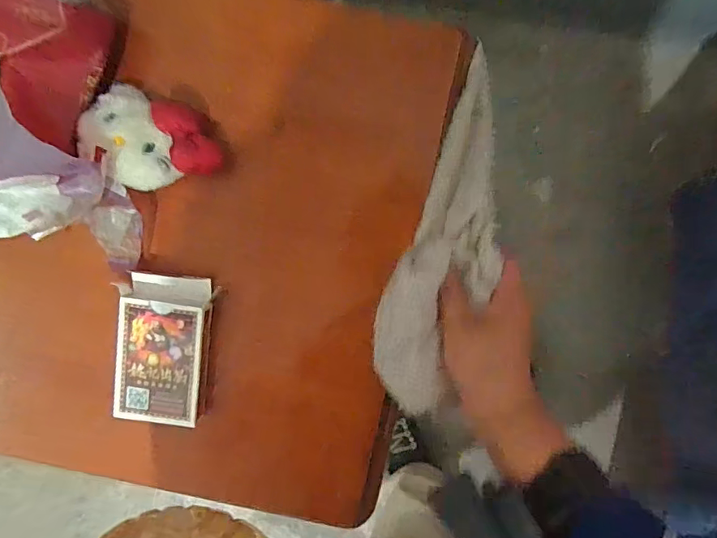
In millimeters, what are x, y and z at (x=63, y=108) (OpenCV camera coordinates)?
(-187, -101, 312)

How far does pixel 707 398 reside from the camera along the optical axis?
1.785ft

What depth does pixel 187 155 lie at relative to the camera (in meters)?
0.32

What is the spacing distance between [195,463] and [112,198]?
0.671 ft

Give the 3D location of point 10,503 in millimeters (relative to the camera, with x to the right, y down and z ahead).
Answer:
(-661, 447, 936)

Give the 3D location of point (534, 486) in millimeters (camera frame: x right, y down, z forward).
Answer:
(98, 121, 274)

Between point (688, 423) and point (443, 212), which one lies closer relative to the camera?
point (443, 212)

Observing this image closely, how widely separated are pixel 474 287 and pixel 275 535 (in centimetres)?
75.2

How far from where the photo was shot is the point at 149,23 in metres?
0.33

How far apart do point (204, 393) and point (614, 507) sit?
0.27 metres

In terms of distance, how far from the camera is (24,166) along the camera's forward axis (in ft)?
0.95

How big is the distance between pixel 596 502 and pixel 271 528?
75.8 centimetres

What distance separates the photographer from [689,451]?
562 mm

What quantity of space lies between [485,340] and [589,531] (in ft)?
0.39

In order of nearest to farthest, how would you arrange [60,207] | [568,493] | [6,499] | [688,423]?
[568,493] → [60,207] → [688,423] → [6,499]

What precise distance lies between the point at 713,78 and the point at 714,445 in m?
0.55

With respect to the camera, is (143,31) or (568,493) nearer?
(568,493)

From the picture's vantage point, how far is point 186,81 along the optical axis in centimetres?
33.6

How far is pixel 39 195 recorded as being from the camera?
30.2 cm

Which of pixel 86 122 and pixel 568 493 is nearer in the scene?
pixel 568 493

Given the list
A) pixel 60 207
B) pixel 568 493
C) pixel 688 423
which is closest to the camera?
pixel 568 493

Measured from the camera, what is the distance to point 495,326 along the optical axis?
0.32 metres

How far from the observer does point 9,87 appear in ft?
0.93
